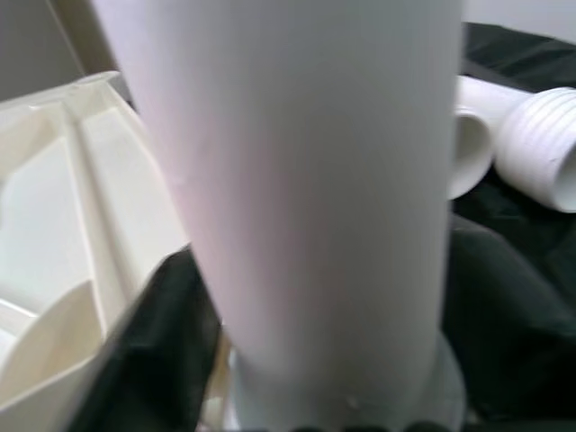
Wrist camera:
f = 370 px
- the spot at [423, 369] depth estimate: 6.3 centimetres
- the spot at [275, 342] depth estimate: 5.9 centimetres
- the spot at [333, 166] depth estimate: 5.5 centimetres
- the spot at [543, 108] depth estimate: 17.9 centimetres
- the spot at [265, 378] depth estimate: 6.3 centimetres
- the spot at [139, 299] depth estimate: 6.8 centimetres
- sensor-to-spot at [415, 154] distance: 5.7 centimetres
